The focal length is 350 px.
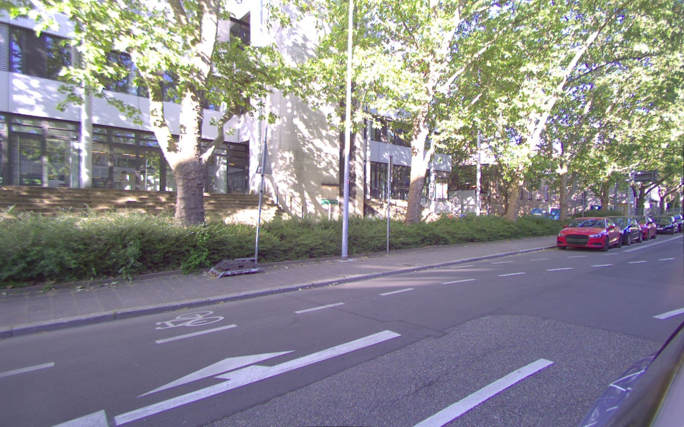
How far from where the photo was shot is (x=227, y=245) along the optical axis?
27.7 feet

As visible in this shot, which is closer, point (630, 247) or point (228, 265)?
point (228, 265)

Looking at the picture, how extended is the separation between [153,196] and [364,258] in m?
9.94

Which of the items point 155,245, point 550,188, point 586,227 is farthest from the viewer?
point 550,188

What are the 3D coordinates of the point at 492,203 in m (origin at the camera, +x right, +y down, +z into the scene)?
(18.85, -0.73, 43.09)

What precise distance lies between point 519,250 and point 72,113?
68.5 ft

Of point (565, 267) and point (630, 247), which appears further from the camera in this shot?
point (630, 247)

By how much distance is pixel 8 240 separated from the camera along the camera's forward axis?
621 cm

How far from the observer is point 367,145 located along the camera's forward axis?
24055 mm

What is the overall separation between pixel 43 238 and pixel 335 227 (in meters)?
7.50

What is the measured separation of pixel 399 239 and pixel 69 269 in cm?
938

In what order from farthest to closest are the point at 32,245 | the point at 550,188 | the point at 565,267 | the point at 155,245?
the point at 550,188
the point at 565,267
the point at 155,245
the point at 32,245

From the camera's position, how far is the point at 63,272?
649cm

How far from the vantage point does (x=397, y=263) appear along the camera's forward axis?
405 inches

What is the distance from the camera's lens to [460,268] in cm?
990

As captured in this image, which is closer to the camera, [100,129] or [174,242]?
[174,242]

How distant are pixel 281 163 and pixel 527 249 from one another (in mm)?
12365

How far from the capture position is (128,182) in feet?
72.9

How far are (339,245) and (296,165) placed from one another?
30.8ft

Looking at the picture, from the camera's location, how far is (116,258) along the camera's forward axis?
6971 mm

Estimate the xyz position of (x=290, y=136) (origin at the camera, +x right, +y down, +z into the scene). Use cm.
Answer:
(-252, -379, 1911)

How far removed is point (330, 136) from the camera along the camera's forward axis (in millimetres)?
20653

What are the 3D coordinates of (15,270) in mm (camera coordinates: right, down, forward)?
(-5437, 999, 5964)
